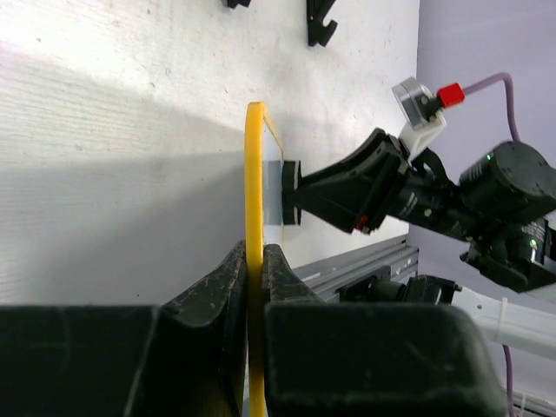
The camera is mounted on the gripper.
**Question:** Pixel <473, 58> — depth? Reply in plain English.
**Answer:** Somewhere near 28.8 inches.

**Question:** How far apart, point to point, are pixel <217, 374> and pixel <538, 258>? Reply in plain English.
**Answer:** I get 15.2 inches.

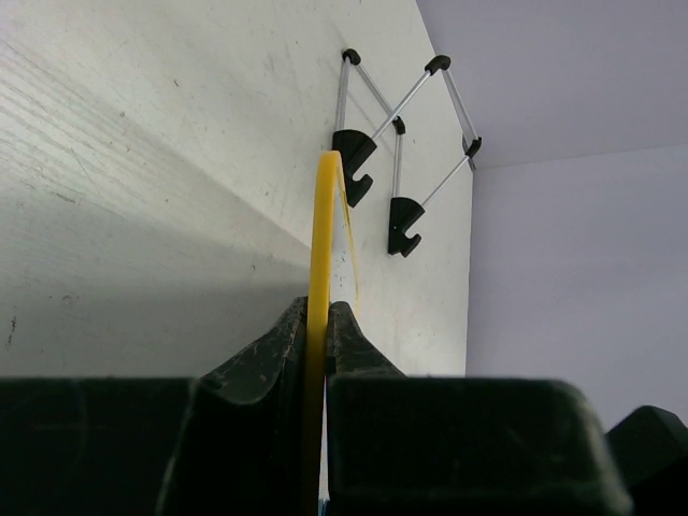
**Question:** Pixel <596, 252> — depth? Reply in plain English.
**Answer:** Somewhere near 33.2 inches.

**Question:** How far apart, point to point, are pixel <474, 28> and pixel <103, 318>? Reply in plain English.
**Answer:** I get 27.5 inches.

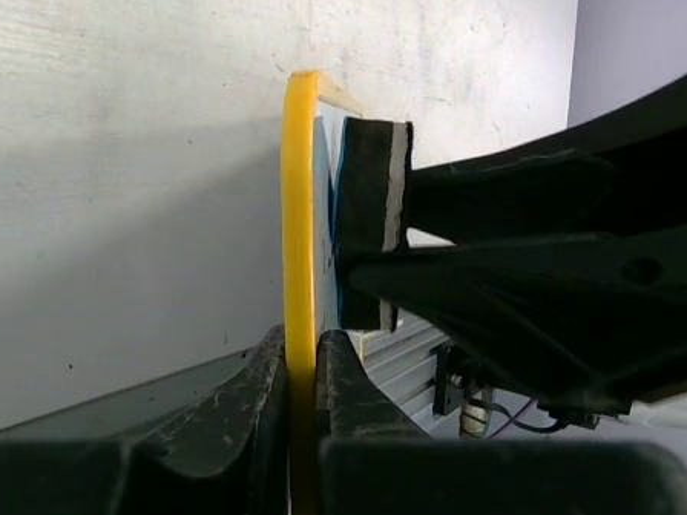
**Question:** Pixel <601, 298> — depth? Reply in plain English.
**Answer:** Somewhere near 6.8 inches.

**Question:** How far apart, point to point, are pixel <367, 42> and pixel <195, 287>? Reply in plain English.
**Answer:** I get 8.0 inches.

